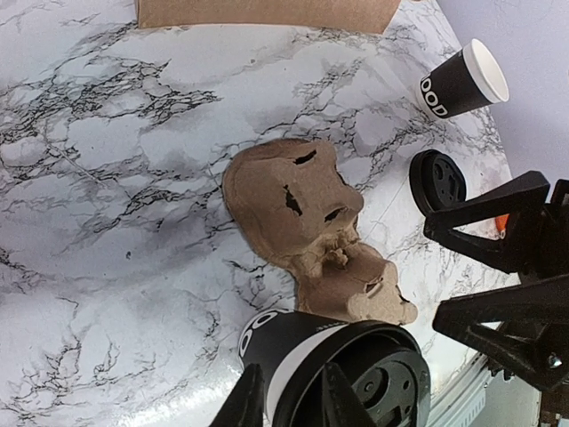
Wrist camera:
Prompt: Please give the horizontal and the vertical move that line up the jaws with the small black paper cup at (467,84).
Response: Shift 0.207 m right and 0.112 m up.

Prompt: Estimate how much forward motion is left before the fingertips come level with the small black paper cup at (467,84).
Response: Still 0.266 m.

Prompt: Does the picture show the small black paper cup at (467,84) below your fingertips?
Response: No.

